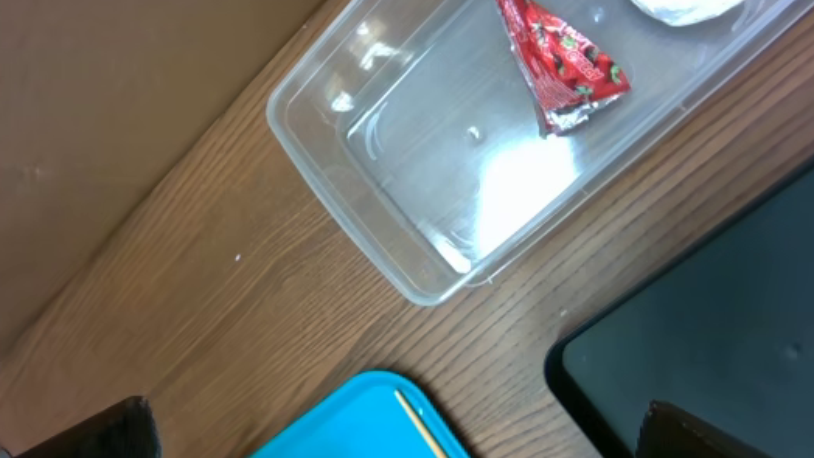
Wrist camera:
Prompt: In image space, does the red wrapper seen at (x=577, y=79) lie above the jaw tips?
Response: Yes.

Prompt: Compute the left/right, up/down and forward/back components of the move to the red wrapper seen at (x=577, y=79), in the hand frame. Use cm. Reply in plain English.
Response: The end effector reaches the red wrapper seen at (x=577, y=79) with its fingertips after moving 12.8 centimeters right, 2.8 centimeters up and 30.4 centimeters forward.

